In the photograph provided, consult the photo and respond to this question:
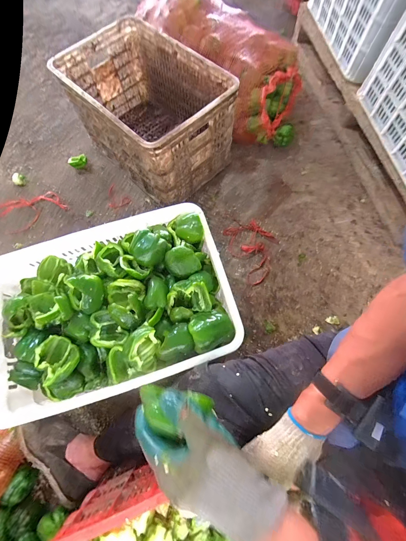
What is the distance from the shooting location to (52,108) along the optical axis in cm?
106.1

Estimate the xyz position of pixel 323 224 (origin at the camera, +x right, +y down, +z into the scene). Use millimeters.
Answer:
(426, -163, 869)

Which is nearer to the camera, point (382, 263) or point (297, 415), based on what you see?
point (297, 415)

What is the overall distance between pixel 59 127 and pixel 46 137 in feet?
0.23

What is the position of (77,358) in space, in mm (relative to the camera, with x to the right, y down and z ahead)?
(-265, 186, 518)

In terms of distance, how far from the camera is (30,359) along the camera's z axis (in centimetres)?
53.3

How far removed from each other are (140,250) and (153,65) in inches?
31.48

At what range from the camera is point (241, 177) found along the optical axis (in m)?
0.94

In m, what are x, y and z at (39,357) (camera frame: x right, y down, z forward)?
(-0.348, 0.186, 0.521)

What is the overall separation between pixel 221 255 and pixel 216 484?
66.6 centimetres

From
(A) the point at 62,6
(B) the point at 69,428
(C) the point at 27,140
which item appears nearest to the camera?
(B) the point at 69,428

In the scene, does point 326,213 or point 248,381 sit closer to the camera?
point 248,381

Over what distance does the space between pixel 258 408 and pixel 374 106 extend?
98.8cm

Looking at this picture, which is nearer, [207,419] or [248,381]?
[207,419]

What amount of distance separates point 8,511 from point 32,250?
64.5cm

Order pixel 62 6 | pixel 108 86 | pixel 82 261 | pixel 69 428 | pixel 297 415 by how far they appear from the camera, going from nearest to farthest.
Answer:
1. pixel 297 415
2. pixel 82 261
3. pixel 69 428
4. pixel 108 86
5. pixel 62 6

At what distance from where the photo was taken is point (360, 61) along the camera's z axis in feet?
2.75

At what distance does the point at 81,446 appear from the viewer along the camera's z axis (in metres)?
0.60

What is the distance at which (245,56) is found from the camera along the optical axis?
0.82 metres

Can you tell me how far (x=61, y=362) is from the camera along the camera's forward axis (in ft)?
1.74

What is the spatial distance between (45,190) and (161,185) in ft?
1.62

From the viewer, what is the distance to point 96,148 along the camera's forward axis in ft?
3.23

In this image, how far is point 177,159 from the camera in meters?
0.72
